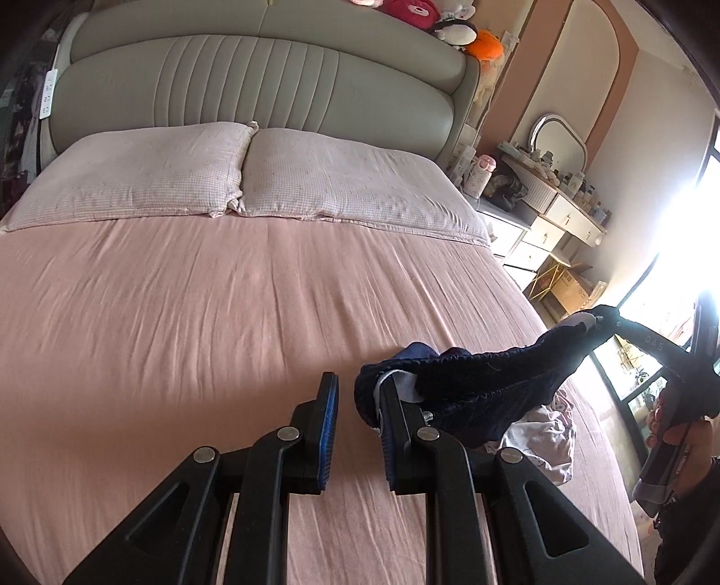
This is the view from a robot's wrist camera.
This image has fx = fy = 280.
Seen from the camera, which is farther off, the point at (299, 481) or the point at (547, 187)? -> The point at (547, 187).
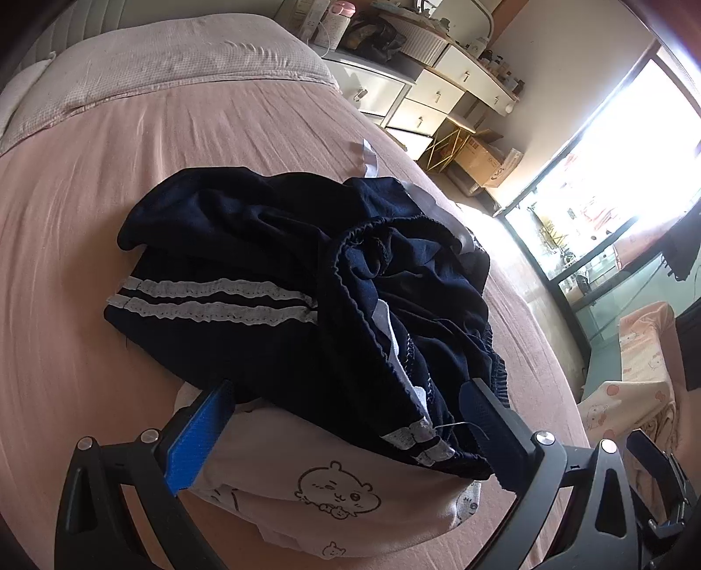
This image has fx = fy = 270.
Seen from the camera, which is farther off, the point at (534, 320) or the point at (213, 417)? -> The point at (534, 320).
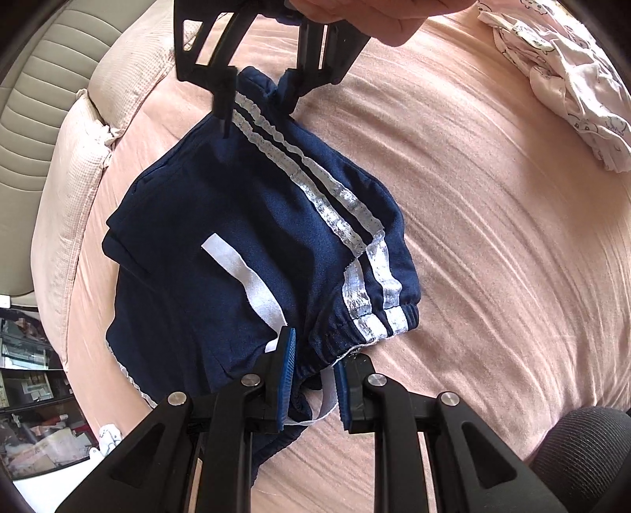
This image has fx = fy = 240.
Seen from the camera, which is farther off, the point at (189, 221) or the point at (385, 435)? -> The point at (189, 221).
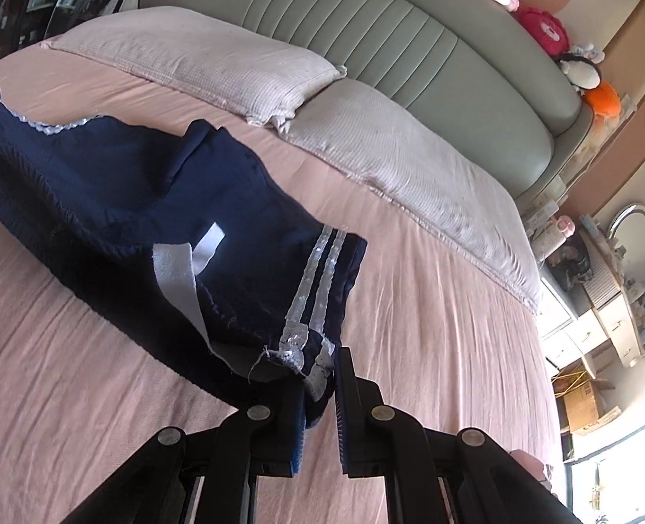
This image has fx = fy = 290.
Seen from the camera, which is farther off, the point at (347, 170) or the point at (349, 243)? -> The point at (347, 170).
